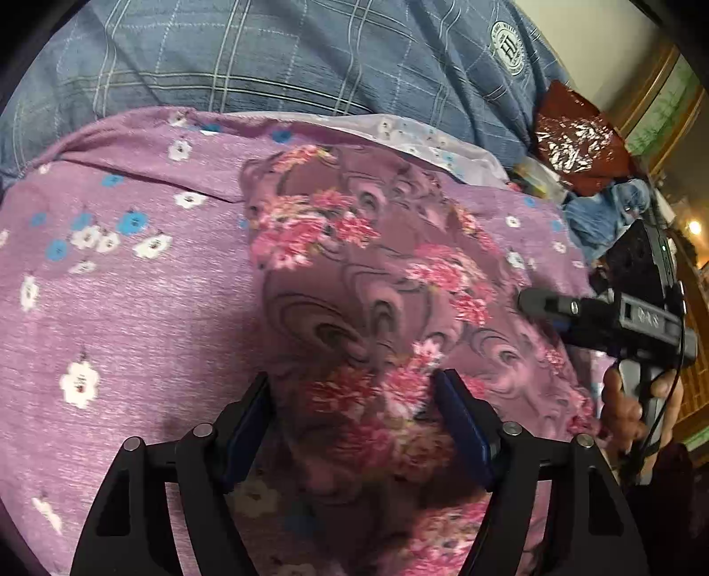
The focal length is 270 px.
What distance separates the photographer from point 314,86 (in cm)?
25.2

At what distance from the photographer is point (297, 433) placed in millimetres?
100

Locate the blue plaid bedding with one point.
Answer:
[266,53]

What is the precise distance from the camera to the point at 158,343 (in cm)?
11.7

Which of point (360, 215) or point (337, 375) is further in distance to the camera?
point (360, 215)

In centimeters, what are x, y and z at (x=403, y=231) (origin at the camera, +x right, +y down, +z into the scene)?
(2.6, -4.2, 15.5)

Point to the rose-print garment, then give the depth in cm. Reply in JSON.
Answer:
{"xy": [355, 301], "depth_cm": 11.8}

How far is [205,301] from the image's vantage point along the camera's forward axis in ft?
0.46

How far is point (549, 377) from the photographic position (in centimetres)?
15.5

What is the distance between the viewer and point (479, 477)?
6.4cm

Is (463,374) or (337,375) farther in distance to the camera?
(463,374)

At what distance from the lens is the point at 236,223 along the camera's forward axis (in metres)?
0.17

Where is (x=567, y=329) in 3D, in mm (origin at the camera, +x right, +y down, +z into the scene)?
(149, 18, 154)

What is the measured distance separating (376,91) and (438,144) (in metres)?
0.12

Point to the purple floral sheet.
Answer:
(111, 310)

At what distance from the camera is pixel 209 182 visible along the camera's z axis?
0.18m

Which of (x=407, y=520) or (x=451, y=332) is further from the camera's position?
(x=451, y=332)

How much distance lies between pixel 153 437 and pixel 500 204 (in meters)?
0.43

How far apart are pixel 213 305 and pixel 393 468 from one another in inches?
4.93

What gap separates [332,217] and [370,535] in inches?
6.00
